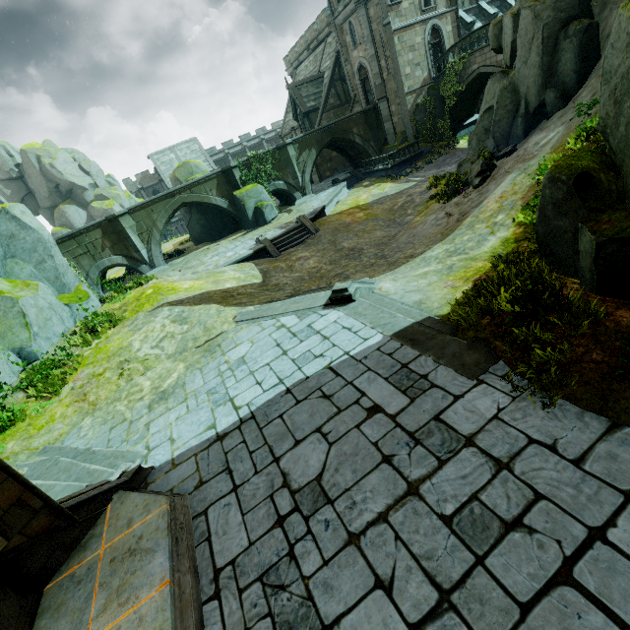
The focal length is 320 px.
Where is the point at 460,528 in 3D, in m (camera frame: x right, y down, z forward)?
(1.52, 2.22, 3.29)

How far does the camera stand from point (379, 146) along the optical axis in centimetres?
3055

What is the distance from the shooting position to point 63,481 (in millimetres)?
6086

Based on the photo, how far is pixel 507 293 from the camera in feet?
17.1

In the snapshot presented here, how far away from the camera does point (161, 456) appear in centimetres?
598

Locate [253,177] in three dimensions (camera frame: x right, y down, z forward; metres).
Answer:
(-5.15, -11.50, 26.38)

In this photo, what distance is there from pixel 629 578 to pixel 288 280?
1316 centimetres

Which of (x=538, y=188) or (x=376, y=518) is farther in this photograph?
(x=538, y=188)

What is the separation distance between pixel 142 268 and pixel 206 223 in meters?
6.40

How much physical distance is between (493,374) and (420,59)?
109ft

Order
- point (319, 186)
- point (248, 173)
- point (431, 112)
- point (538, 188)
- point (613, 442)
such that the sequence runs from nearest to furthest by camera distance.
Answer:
point (613, 442) → point (538, 188) → point (248, 173) → point (431, 112) → point (319, 186)

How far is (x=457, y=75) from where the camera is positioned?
87.4 feet

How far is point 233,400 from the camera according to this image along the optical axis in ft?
21.9

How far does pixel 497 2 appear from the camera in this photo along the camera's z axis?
3234 cm

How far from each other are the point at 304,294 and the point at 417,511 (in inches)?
327

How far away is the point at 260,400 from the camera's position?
6.33 meters

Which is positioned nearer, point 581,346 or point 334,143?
point 581,346

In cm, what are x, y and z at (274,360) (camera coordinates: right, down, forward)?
(-96, 108, 741)

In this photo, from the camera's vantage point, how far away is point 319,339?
746 cm

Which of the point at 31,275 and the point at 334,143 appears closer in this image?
the point at 31,275

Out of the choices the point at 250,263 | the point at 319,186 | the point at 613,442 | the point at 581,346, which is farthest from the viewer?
the point at 319,186

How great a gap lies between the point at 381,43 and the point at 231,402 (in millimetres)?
33608

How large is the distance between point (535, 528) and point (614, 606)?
66cm
